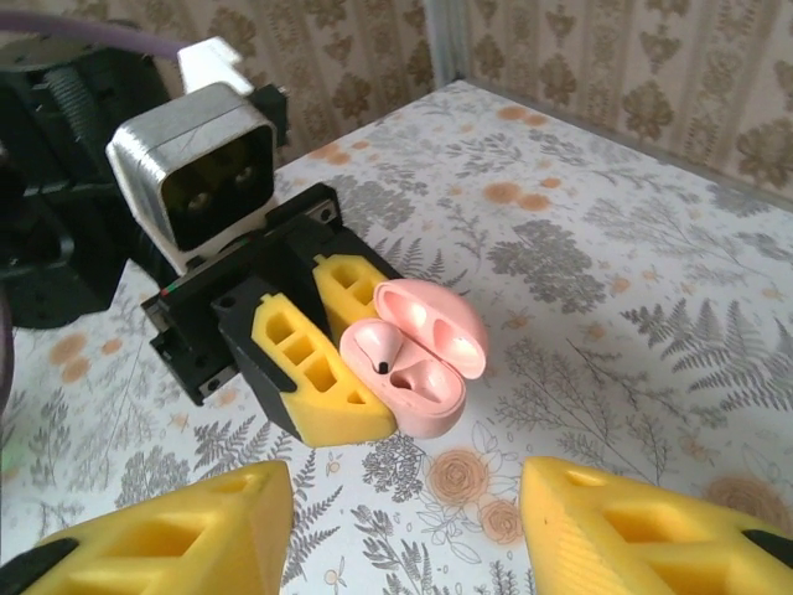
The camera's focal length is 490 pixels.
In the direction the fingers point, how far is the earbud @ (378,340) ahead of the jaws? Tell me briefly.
Something like 71 mm.
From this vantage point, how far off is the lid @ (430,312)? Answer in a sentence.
It's roughly 160 mm from the lens.
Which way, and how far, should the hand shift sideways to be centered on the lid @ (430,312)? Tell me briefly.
Best guess: 9 mm to the right.
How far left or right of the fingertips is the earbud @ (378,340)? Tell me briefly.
About 8 mm to the left.
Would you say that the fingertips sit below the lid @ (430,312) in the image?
Yes.
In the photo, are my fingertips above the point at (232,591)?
Yes.
